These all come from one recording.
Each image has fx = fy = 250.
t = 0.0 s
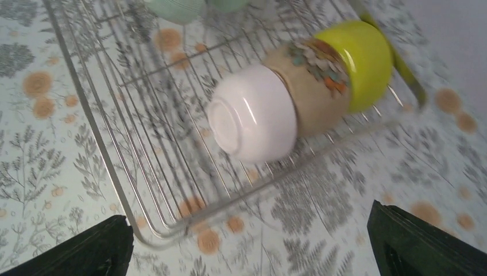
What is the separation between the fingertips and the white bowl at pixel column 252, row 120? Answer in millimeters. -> 145
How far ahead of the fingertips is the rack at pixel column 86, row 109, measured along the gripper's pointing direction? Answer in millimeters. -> 253
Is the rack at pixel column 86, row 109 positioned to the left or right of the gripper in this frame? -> left
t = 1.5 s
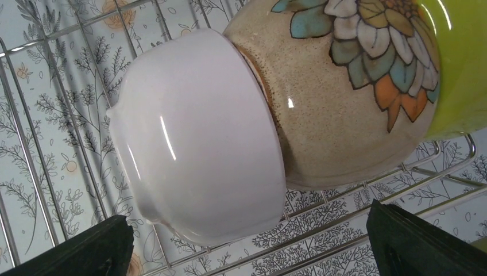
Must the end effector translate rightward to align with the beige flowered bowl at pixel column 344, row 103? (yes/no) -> Yes.
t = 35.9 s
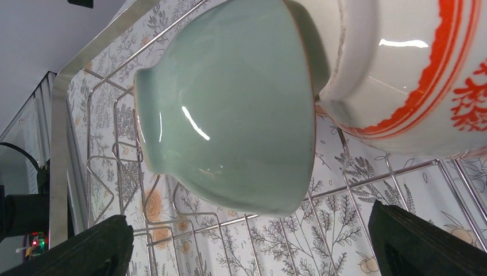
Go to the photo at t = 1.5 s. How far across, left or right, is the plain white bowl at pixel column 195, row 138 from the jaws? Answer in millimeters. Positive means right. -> -19
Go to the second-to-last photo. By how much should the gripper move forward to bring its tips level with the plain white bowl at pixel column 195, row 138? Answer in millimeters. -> 6
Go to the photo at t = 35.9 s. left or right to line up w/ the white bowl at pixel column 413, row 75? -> right
